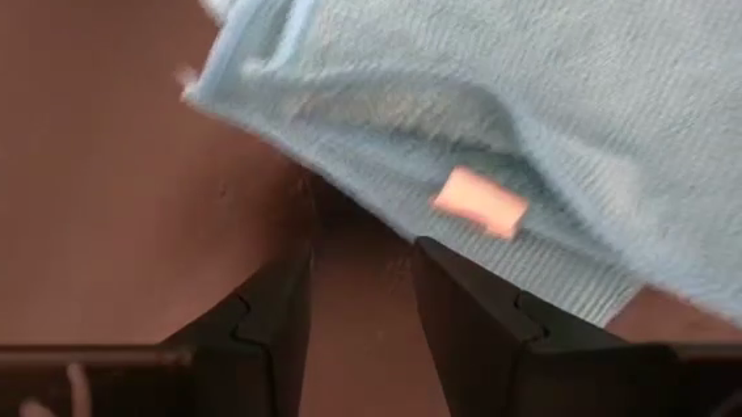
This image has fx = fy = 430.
- In which lateral direction, left or right, does the teal microfiber towel at pixel column 525, row 63 sit relative to the gripper?
- For the teal microfiber towel at pixel column 525, row 63, it's right.
- Would the jaws have to travel up or down in the wrist-cam image to be aimed directly at the teal microfiber towel at pixel column 525, row 63?
- Up from the camera's view.
- How much further along its pointing direction must the tool tip go to reach the level of the teal microfiber towel at pixel column 525, row 63 in inches?
- Roughly 0.9 in.
